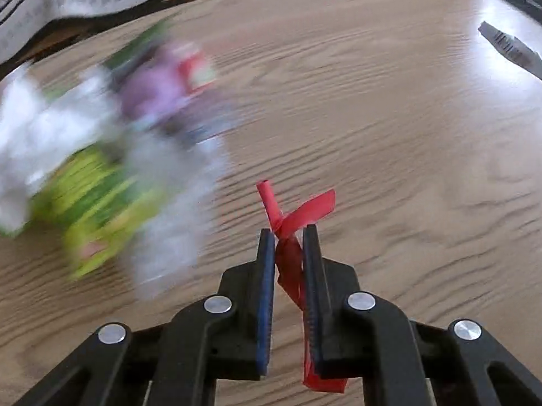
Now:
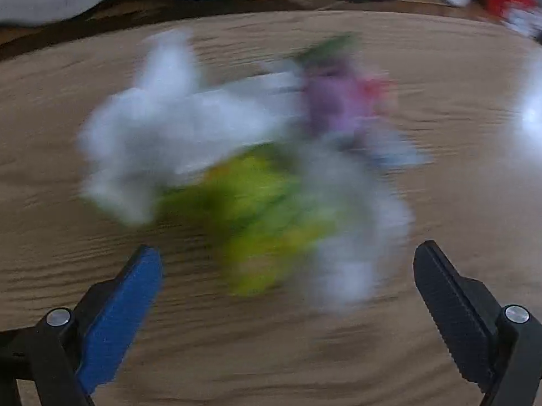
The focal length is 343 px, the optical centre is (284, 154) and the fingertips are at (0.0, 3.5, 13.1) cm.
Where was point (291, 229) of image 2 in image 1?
[115, 214]
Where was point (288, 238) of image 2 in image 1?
[114, 222]
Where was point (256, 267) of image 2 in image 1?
[92, 252]
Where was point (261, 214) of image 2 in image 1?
[85, 205]
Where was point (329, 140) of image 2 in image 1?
[143, 127]
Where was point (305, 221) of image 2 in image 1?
[127, 204]
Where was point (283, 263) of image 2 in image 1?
[113, 246]
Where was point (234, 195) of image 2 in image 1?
[58, 194]
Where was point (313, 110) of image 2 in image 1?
[126, 102]
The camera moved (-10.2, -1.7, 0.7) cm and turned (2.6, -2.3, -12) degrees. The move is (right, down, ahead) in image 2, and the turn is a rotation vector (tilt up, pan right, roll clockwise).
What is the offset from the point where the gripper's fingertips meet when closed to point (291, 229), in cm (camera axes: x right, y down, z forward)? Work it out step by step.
Match in image 1: (115, 214)
Lens distortion: too large to triangulate
Depth ≈ 17.7 cm
Right of the camera = (x - centre x) · depth / focal length = (291 - 284) · 17.7 / 343 = 0.4 cm
Down from the camera = (y - centre y) · depth / focal length = (229 - 154) · 17.7 / 343 = 3.9 cm
From the fingertips = (right, down, depth) - fingertips = (0.4, 3.9, 17.7) - (0.0, 3.5, 13.1) = (0.4, 0.4, 4.6) cm
Between the fingers? no
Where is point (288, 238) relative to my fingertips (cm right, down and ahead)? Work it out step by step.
Match in image 1: (114, 222)
Lens distortion: too large to triangulate
Depth ≈ 17.5 cm
Right of the camera = (x - centre x) · depth / focal length = (288 - 284) · 17.5 / 343 = 0.2 cm
Down from the camera = (y - centre y) · depth / focal length = (238 - 154) · 17.5 / 343 = 4.3 cm
From the fingertips = (right, down, depth) - fingertips = (0.2, 4.3, 17.5) - (0.0, 3.5, 13.1) = (0.2, 0.8, 4.4) cm
Between the fingers? no
